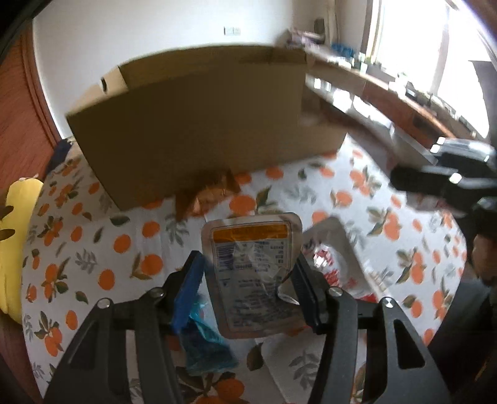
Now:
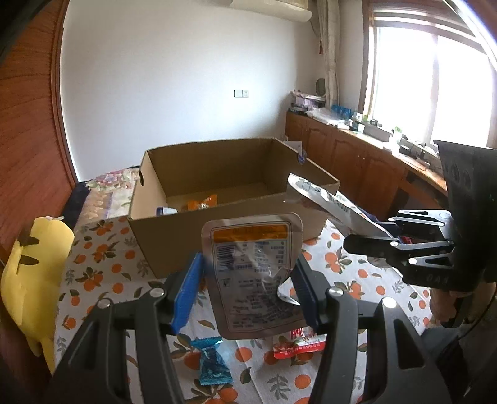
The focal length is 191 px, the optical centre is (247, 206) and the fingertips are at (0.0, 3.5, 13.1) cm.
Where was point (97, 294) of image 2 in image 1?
[55, 248]
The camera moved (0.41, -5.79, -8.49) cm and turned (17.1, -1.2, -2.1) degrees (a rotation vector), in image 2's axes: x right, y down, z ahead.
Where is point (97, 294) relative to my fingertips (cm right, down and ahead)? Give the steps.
In image 1: (55, 248)
Lens distortion: too large to triangulate
Estimated depth ≈ 20.7 cm
Right of the camera ≈ -23.5 cm
Down from the camera ≈ 14.0 cm
Offset = (right, down, depth) − fingertips = (-23.5, 14.0, 20.7) − (0.0, 3.5, 13.1) = (-23.5, 10.5, 7.6) cm
Would the fingertips close on that exact spot? no
